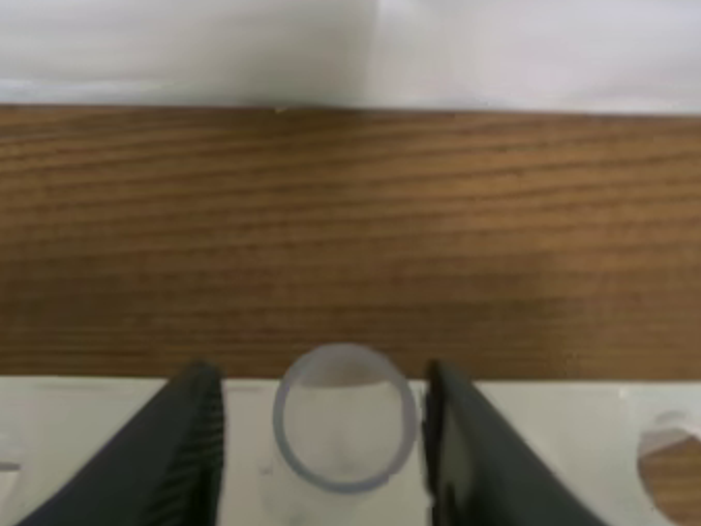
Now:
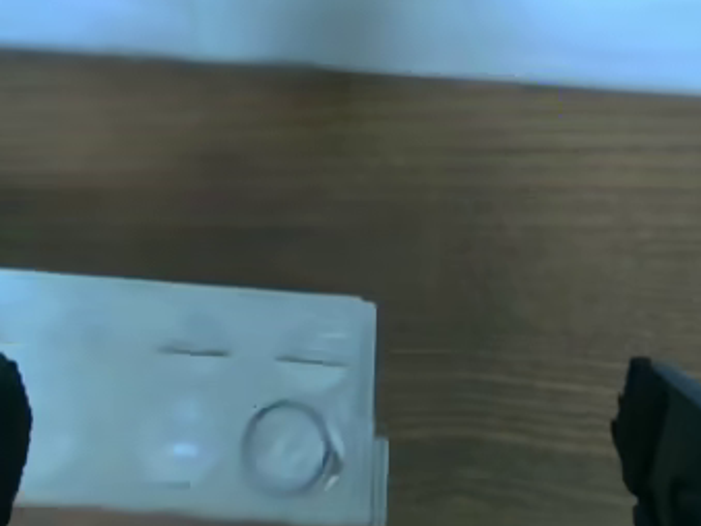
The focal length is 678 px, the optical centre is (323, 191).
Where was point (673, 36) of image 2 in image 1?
out of view
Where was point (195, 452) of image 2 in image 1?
out of view
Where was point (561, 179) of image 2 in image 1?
out of view
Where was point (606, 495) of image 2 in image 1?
out of view
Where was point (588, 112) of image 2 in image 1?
out of view
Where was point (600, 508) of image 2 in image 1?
out of view
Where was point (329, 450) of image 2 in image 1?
out of view
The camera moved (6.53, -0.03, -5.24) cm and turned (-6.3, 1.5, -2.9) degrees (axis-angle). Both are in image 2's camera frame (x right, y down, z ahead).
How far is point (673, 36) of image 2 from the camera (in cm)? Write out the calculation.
In image 1: out of view, so can't triangulate
Estimated depth ≈ 29.2 cm
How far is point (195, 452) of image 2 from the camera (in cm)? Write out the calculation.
In image 1: out of view, so can't triangulate
Estimated depth ≈ 16.7 cm
